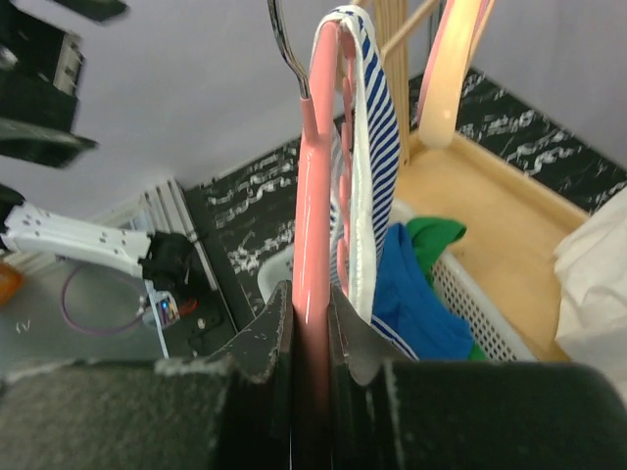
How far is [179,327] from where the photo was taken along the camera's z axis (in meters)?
0.690

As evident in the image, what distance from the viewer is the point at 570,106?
2.364 ft

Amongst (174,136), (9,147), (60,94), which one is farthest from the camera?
(174,136)

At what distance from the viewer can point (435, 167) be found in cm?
75.9

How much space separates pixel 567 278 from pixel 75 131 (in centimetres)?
88.3

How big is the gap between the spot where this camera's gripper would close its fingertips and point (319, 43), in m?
0.114

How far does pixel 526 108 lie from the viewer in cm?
80.3

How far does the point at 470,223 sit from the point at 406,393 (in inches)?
27.38

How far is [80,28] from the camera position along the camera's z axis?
0.623m

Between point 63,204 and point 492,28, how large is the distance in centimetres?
99.7

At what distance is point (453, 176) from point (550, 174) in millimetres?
173

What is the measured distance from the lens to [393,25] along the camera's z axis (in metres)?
0.520

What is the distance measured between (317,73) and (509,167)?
0.615 meters

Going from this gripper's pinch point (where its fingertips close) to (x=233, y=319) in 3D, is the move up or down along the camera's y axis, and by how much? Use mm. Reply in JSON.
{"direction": "down", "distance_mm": 123}

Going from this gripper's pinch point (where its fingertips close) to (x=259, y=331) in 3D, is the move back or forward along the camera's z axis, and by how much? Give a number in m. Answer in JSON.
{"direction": "back", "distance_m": 0.055}

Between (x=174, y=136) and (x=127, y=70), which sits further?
(x=174, y=136)

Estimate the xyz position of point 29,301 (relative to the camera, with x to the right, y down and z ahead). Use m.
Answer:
(-0.604, 0.130, 0.797)

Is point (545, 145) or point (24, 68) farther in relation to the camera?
point (545, 145)

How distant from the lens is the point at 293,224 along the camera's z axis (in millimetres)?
765

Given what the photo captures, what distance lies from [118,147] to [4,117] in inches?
22.71

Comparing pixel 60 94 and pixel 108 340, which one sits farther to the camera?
pixel 108 340

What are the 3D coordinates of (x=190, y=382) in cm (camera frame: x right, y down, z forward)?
(-1.1, 1.2, 3.3)

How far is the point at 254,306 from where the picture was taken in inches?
27.02

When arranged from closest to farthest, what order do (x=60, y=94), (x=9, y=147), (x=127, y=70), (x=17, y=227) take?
(x=9, y=147)
(x=60, y=94)
(x=17, y=227)
(x=127, y=70)

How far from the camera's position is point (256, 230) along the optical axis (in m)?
0.778

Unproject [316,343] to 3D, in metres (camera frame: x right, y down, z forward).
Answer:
(0.000, 0.029, 0.108)

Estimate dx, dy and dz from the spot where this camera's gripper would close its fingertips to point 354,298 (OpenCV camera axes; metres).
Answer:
(0.017, 0.005, 0.011)
